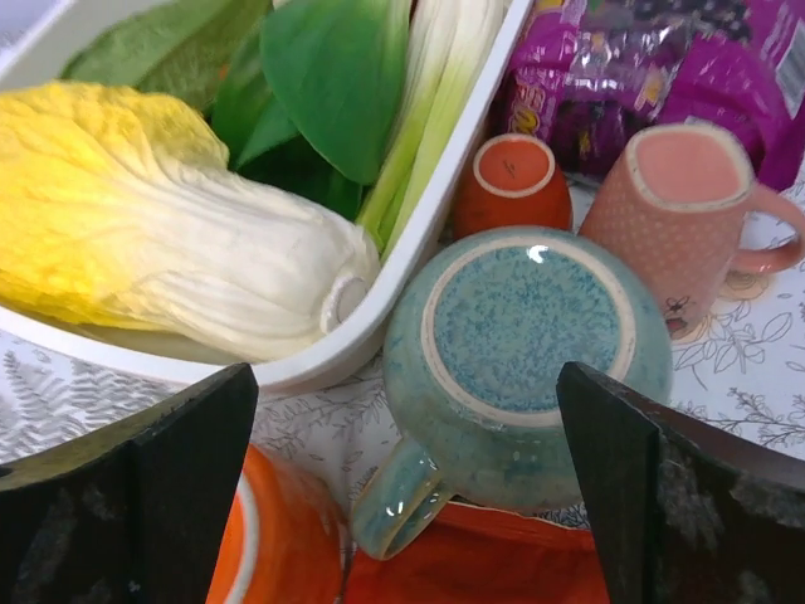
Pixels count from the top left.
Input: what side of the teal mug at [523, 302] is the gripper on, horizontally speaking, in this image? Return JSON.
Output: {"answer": "left"}
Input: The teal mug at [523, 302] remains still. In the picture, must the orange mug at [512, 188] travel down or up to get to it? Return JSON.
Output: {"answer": "down"}
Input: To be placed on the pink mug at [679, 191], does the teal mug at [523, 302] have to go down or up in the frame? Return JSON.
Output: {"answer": "up"}
